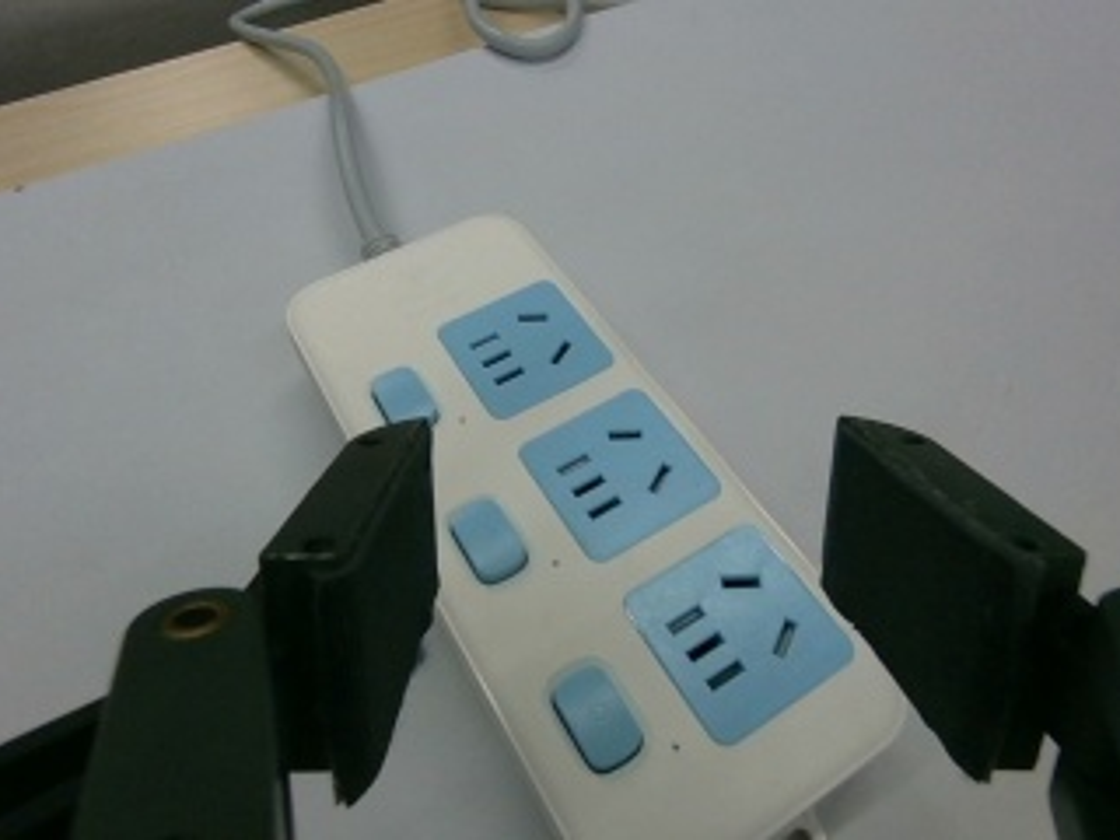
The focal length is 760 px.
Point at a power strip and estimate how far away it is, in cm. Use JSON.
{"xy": [691, 694], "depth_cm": 14.3}
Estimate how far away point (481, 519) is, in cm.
16.3
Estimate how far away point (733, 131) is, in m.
0.293
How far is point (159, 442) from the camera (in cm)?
21.1
